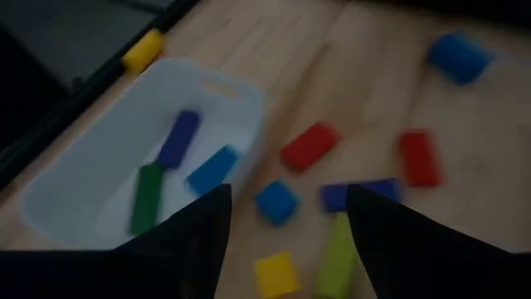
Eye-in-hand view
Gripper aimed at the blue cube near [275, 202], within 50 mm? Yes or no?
no
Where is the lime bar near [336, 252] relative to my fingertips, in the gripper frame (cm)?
4.9 right, 10.7 down, 9.3 forward
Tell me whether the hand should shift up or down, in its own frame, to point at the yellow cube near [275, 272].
down
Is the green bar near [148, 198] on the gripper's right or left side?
left
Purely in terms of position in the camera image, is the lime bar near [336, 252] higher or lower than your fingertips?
lower
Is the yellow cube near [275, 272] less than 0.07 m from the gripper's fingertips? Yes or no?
no
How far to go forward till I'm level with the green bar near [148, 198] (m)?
0.144
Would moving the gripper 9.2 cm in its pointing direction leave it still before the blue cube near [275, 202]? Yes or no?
yes
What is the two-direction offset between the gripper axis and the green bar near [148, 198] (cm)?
13.3 left, 8.2 down
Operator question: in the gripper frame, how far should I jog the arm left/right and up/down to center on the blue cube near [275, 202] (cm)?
0.3 left, 7.2 down
